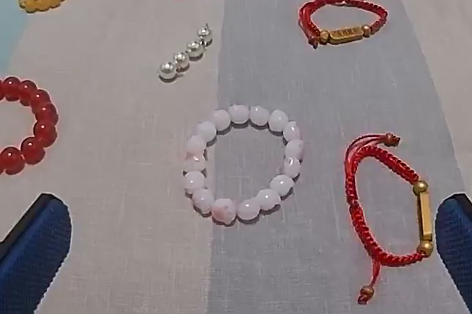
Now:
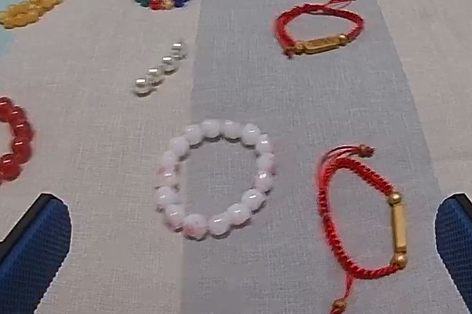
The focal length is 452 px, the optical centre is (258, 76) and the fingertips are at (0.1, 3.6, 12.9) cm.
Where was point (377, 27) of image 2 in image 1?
[399, 19]
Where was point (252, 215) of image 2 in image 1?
[281, 201]
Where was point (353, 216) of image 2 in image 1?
[380, 204]
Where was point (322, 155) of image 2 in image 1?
[349, 143]
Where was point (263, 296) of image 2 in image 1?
[290, 283]
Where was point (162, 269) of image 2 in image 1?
[188, 255]
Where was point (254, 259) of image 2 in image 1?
[281, 245]
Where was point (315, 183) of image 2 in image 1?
[343, 170]
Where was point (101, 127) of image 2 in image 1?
[125, 112]
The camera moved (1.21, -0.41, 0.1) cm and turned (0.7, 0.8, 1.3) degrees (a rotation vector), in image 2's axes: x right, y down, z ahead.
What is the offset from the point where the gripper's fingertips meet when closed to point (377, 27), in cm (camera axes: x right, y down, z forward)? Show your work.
Same point in image 1: (399, 19)
Lens distortion: too large to triangulate
Depth ≈ 35.7 cm
Right of the camera ≈ 9.7 cm
Down from the camera ≈ -4.0 cm
From the fingertips = (right, down, depth) − fingertips = (9.7, -4.0, 35.7) − (0.1, 3.6, 12.9) = (9.6, -7.6, 22.8) cm
Would closing now pinch that exact spot? no
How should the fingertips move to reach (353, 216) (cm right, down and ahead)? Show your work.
Same point in image 1: (380, 204)
Lens distortion: noticeable, but triangulation still works here
Corrected for the turn = (380, 204) rotated by (-0.7, -0.8, -1.3) degrees = (377, 207)
Shift in x = 377 − 353 = 24 px
Pixels from centre = 377 − 258 = 119 px
Depth = (focal length × move right − pixels from centre × move ahead) ÷ shift = (452 × 1.21 − 119 × 0.1) ÷ 24 = (546.92 − 11.9) ÷ 24 = 535.02 ÷ 24 = 22.3 cm
Right of the camera ≈ 5.0 cm
Down from the camera ≈ 7.3 cm
From the fingertips = (right, down, depth) − fingertips = (5.0, 7.3, 22.3) − (0.1, 3.6, 12.9) = (4.9, 3.7, 9.4) cm
Would closing now pinch that exact spot? no
